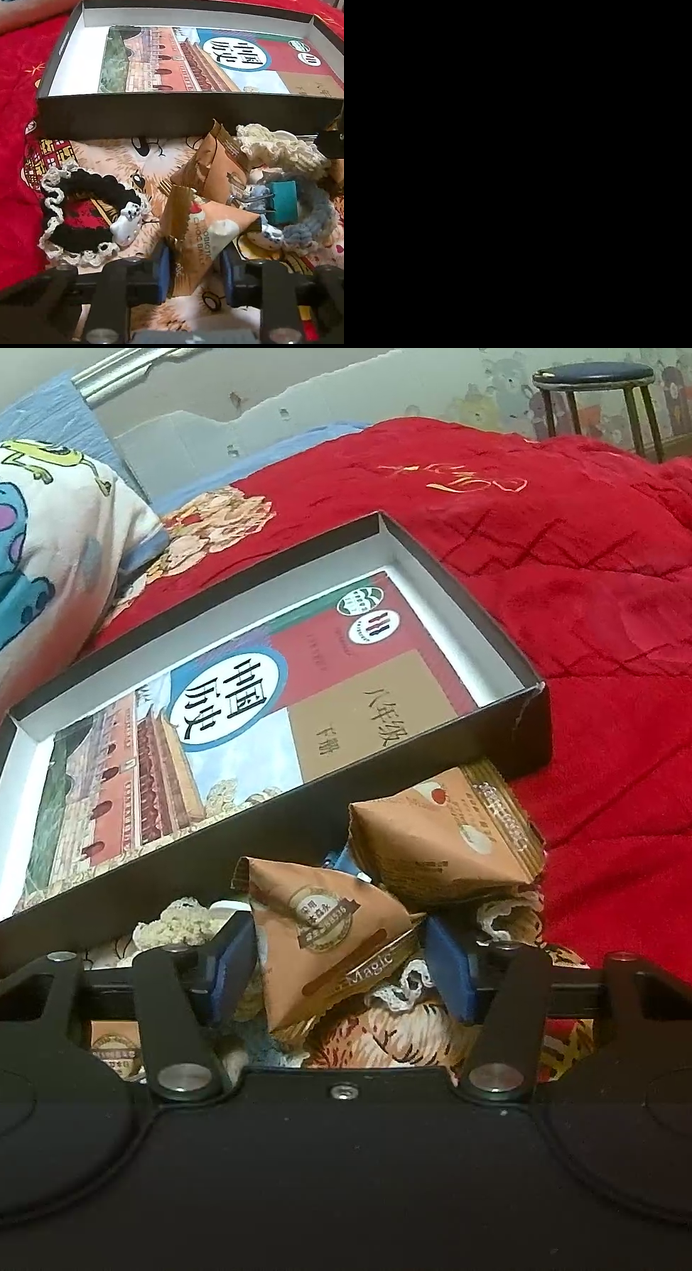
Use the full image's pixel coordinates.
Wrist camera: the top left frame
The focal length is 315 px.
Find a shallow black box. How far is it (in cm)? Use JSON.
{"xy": [181, 114], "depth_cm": 22.4}
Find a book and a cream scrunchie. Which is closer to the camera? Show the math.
Book: pixel (199, 62), depth ≈ 31.1 cm
Cream scrunchie: pixel (283, 146), depth ≈ 19.5 cm
Depths: 19.5 < 31.1
Closer to the camera: cream scrunchie
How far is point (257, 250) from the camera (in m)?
0.18
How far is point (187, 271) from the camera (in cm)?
13.7
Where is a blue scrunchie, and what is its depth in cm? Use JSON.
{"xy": [311, 212], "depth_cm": 18.7}
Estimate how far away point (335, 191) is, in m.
0.21
